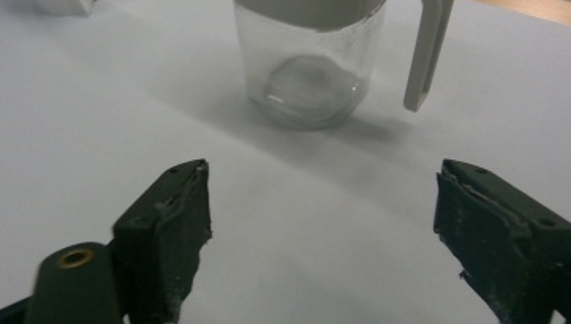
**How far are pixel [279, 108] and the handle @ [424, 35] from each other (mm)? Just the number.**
94

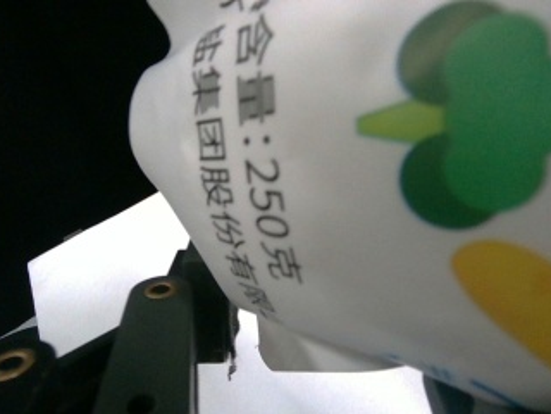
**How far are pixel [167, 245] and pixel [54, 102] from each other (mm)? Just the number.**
363

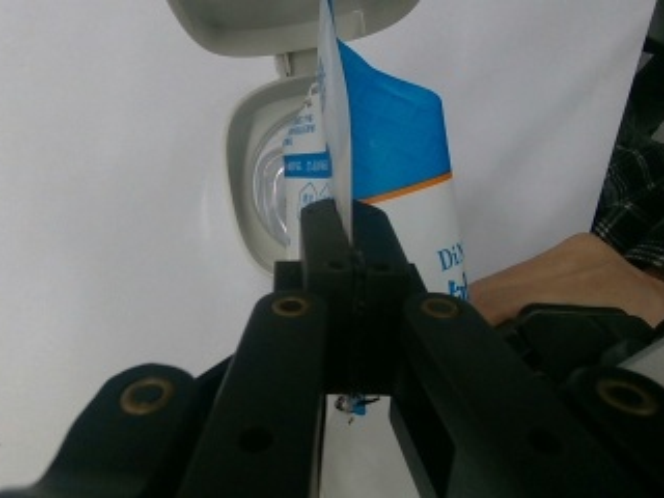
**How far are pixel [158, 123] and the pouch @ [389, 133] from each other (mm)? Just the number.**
176

